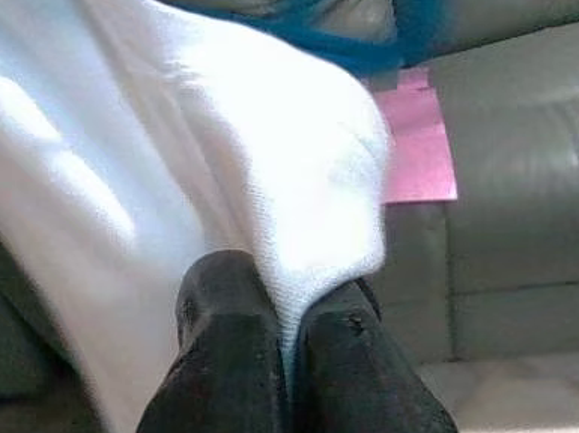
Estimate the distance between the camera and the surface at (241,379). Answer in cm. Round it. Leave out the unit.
6
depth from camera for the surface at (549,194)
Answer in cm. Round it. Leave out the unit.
75
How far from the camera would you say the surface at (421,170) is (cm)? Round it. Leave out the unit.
78
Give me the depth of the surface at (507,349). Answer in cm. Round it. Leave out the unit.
90
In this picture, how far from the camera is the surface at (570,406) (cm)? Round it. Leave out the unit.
89
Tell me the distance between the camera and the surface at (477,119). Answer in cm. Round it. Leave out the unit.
86
